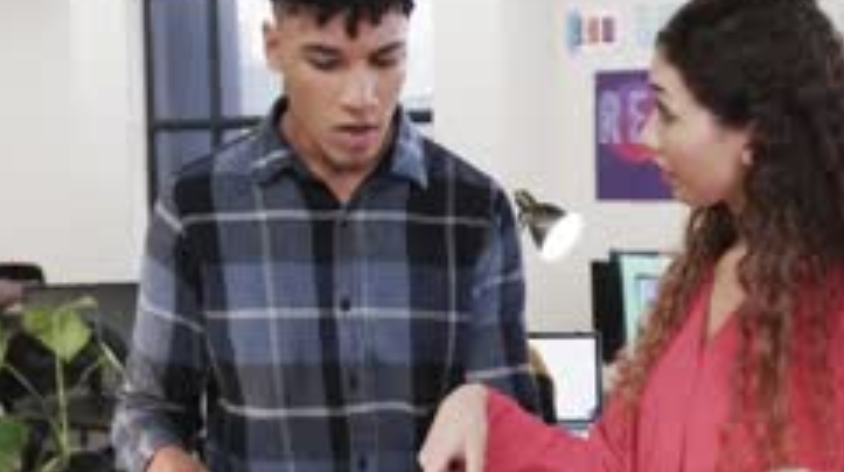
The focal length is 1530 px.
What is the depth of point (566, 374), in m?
4.074
